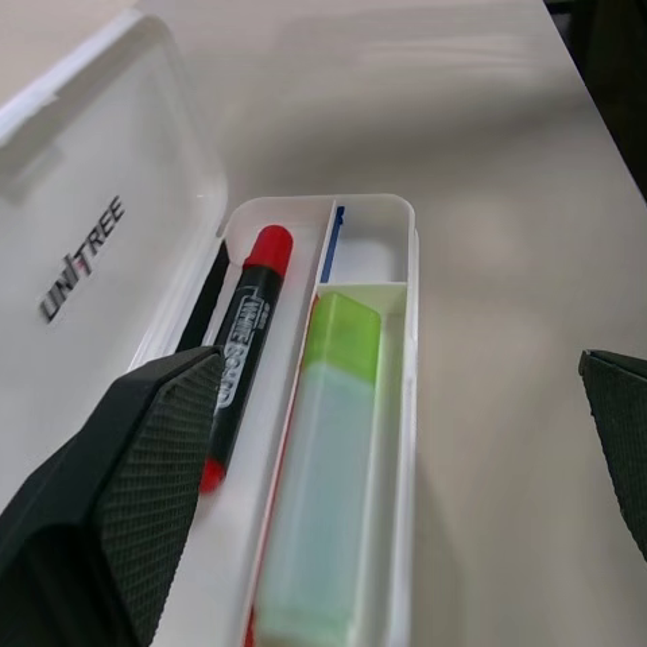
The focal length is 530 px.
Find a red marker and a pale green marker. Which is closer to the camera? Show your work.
Red marker: pixel (244, 326), depth ≈ 20.4 cm
Pale green marker: pixel (310, 562), depth ≈ 14.8 cm
Compare the depths: 14.8 < 20.4
Closer: pale green marker
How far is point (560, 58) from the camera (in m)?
0.373
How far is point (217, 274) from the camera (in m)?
0.233
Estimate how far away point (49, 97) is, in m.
0.138
